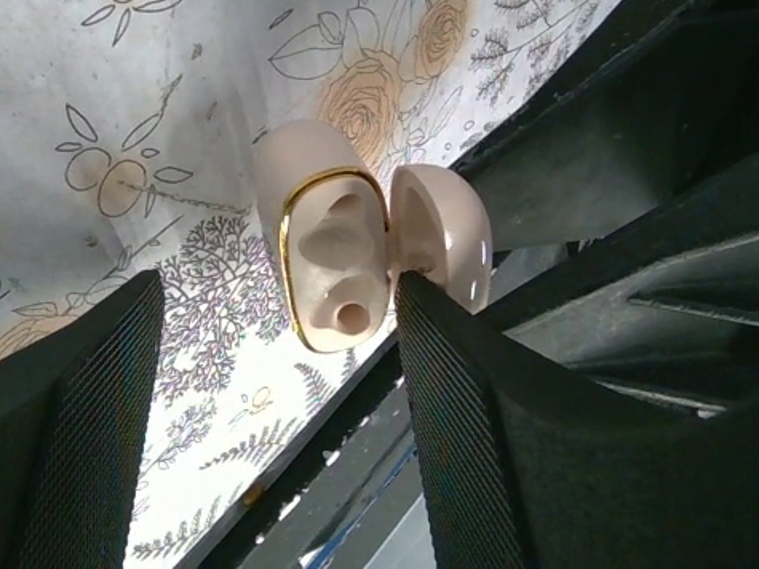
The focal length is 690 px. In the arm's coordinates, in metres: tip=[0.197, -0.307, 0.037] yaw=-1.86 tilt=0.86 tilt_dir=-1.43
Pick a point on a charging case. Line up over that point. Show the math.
Charging case: pixel (339, 256)
Where the gripper would land: (282, 279)
Offset right in the picture ≈ 0.010 m
Offset up in the picture ≈ 0.004 m
Picture right, in the arm's axes = (cos(yaw), sin(yaw)) = (cos(-1.86), sin(-1.86)) = (-0.285, -0.958)
Picture up, in the arm's axes = (-sin(yaw), cos(yaw)) = (0.958, -0.285)
Move = offset right · picture right + offset up · picture up = 0.010 · (-0.285, -0.958) + 0.004 · (0.958, -0.285) = (0.001, -0.011) m
Goal = tip + move = (0.197, -0.307) + (0.001, -0.011) = (0.198, -0.318) m
Length of the move = √(0.001² + (-0.011)²) = 0.011 m
Lined up before the move (within 0.02 m)? 0.011 < 0.02, so yes
